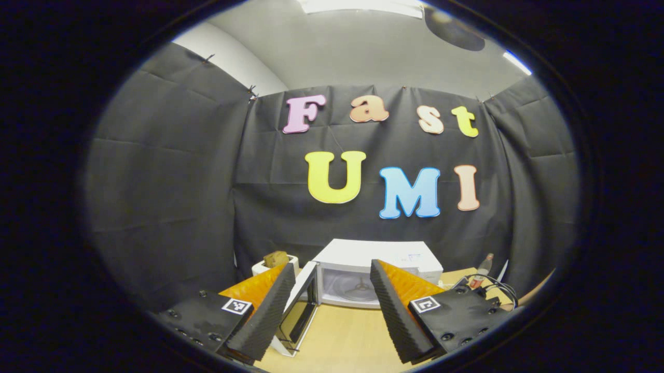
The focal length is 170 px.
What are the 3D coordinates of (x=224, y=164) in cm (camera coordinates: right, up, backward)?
(-68.5, 17.5, -88.4)

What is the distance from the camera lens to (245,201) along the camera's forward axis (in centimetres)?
95.8

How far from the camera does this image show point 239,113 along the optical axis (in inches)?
40.09

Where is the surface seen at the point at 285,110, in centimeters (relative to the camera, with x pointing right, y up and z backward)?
(-35.0, 66.3, -106.9)

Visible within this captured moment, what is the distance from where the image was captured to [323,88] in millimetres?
1084

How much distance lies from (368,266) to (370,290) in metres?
0.272

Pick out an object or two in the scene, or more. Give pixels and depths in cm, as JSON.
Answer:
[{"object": "white toaster", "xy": [259, 269], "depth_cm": 54.7}, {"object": "open microwave oven", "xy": [353, 254], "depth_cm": 55.3}]

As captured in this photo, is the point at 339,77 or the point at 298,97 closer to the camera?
the point at 298,97

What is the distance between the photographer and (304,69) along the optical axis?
1.989m

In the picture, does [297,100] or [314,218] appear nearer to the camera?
[314,218]

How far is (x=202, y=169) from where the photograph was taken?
740 mm

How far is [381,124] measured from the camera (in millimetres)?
941

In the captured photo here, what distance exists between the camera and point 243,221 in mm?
943

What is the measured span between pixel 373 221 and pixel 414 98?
1026mm

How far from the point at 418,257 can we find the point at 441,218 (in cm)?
44.7

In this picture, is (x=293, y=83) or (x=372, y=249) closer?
(x=372, y=249)

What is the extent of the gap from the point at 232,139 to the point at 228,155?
0.145 meters

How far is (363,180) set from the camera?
35.31 inches
